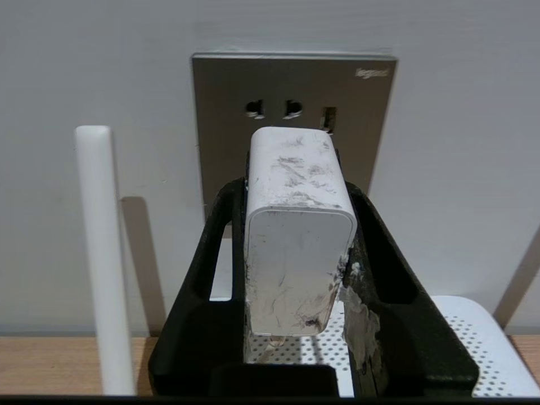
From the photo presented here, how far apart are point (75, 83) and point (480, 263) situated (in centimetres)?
25.0

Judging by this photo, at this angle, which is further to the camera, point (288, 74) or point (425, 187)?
point (425, 187)

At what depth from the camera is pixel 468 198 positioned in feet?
0.68

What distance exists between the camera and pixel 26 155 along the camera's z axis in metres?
0.18

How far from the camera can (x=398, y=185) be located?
201 millimetres

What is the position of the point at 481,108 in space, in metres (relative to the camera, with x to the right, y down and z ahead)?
(0.103, -0.046, 0.181)

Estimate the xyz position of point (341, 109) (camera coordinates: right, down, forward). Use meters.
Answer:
(0.033, -0.042, 0.170)

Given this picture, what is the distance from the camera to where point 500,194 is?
0.21m

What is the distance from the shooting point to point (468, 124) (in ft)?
0.61

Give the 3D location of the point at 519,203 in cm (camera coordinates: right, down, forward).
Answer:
(14.2, 0.1, 21.2)

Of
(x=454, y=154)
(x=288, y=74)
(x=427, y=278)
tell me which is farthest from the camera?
(x=427, y=278)

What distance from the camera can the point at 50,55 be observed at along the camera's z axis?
0.517 ft

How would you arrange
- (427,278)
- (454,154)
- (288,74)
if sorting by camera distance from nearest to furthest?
1. (288,74)
2. (454,154)
3. (427,278)

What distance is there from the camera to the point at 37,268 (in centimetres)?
21.7

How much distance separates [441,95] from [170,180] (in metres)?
0.14

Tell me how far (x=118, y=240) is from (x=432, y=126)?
157mm

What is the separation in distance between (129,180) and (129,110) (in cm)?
3.8

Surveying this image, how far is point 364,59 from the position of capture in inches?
6.24

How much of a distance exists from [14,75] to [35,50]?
16 millimetres

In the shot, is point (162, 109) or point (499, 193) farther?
point (499, 193)

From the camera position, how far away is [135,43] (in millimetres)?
157

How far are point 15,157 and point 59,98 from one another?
42 mm

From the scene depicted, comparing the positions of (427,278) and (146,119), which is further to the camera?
(427,278)
